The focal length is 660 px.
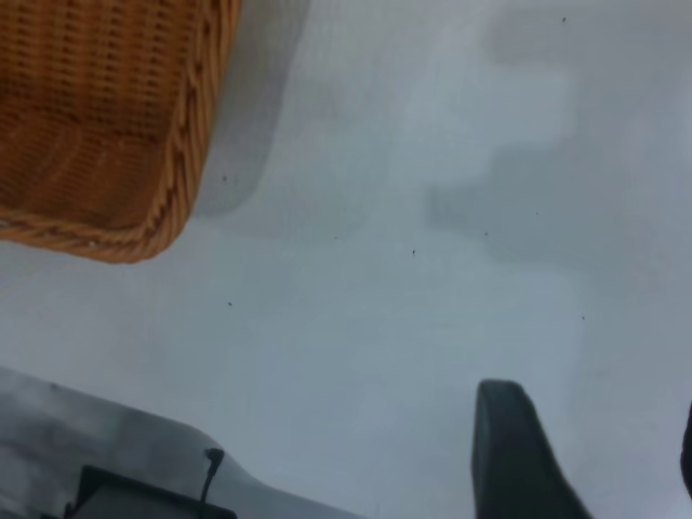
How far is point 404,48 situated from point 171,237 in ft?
0.481

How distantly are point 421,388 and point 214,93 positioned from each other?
19.9 cm

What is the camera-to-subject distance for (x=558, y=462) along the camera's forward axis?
1.197 ft

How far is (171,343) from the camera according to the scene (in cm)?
38.3

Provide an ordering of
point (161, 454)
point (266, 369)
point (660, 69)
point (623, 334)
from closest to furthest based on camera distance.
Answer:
point (660, 69)
point (623, 334)
point (266, 369)
point (161, 454)

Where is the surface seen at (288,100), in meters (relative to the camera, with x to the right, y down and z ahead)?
(-0.026, -0.084, 0.334)

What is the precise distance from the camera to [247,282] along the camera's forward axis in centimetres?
36.5

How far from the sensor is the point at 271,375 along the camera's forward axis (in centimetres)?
37.9

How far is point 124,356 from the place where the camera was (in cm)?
39.1

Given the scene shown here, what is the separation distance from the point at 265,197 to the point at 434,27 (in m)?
0.119

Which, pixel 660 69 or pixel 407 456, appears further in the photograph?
pixel 407 456

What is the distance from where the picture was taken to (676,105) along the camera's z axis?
306 mm

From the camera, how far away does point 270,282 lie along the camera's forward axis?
1.190ft

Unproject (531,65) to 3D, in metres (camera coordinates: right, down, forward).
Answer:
(0.090, -0.094, 0.312)

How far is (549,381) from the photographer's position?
0.353 metres

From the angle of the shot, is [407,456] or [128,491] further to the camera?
[128,491]

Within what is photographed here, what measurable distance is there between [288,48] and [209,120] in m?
0.090

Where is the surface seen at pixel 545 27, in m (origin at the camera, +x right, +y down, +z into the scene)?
(0.095, -0.110, 0.306)

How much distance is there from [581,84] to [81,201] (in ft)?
0.776

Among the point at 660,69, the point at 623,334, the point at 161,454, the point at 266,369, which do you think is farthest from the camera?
the point at 161,454

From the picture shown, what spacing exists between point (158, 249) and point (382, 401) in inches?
6.57

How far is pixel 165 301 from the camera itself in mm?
376

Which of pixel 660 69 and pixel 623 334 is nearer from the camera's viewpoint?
pixel 660 69
